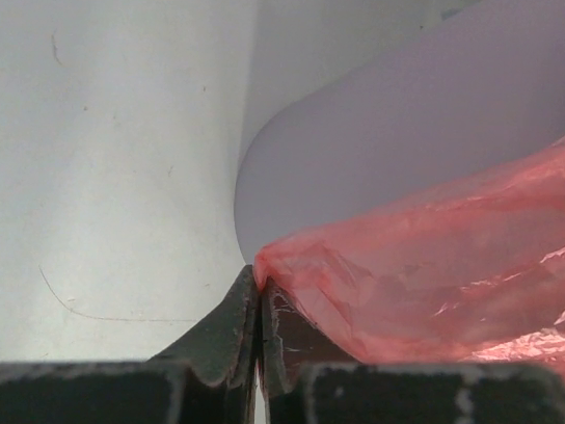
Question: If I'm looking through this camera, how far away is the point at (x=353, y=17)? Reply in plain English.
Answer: Approximately 395 millimetres.

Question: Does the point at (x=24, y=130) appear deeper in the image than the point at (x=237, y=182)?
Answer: No

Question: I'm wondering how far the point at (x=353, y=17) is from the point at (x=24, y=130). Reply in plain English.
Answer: approx 280 millimetres

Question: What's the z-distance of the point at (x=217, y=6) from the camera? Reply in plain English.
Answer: About 333 millimetres.

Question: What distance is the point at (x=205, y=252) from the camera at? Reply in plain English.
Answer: I'd estimate 333 millimetres.

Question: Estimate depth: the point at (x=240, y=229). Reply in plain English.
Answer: 337 millimetres from the camera.

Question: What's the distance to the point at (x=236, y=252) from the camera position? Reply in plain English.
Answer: It's about 345 millimetres away.

